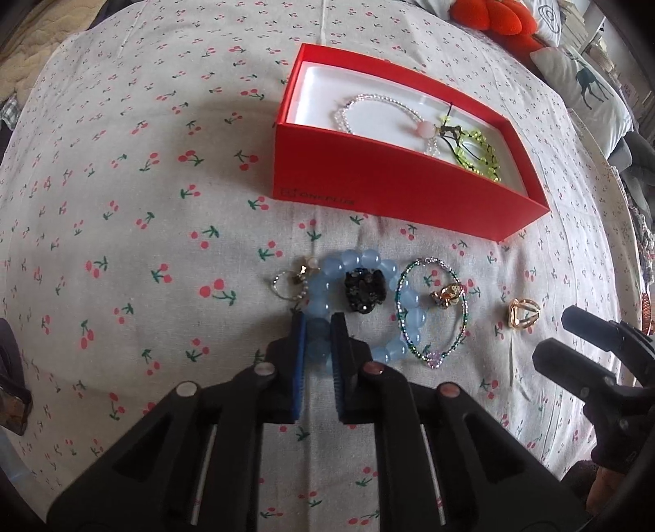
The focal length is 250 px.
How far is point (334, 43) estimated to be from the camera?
0.663ft

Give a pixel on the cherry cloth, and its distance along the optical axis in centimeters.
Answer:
(122,204), 11.9 centimeters

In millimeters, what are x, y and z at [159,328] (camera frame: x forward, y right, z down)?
(106, -80, 36)

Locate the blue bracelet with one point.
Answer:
(360, 262)

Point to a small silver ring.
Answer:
[283,286]

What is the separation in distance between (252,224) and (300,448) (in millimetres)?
118

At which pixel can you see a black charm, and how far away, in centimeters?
[364, 293], 12.4 centimeters

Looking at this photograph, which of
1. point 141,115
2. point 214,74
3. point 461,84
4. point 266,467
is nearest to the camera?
point 266,467

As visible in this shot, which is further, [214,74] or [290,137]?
[214,74]

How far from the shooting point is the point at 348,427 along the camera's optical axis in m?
0.103

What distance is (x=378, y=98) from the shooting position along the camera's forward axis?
0.446ft

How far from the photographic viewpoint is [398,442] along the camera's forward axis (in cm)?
4.8

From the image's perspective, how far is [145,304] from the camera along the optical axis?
108mm

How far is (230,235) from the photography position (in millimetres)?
126

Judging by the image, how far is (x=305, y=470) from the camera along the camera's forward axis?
91 millimetres

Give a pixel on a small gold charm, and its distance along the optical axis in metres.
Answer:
(446,295), 0.140 metres

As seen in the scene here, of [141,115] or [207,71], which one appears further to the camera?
[207,71]

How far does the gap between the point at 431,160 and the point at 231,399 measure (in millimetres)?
120

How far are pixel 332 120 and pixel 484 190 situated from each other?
0.092m

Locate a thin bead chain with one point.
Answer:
(458, 327)

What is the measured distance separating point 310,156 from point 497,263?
15.5 centimetres

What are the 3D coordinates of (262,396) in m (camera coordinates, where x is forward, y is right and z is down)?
(0.069, -0.017, 0.044)

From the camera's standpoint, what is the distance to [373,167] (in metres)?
0.109
